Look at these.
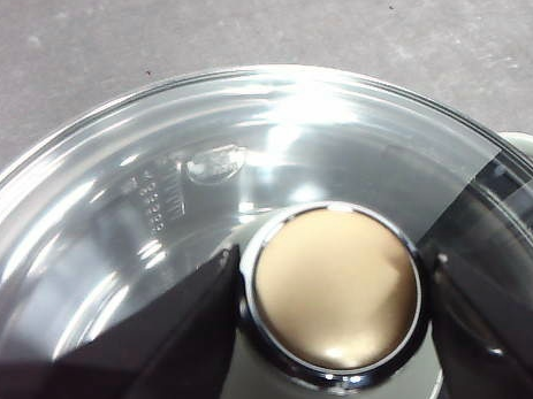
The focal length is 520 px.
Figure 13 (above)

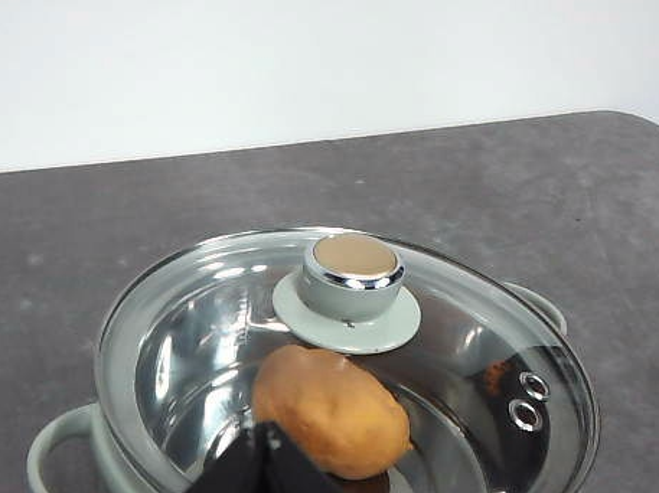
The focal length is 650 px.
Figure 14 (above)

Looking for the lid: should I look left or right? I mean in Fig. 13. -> left
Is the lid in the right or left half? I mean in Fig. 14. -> right
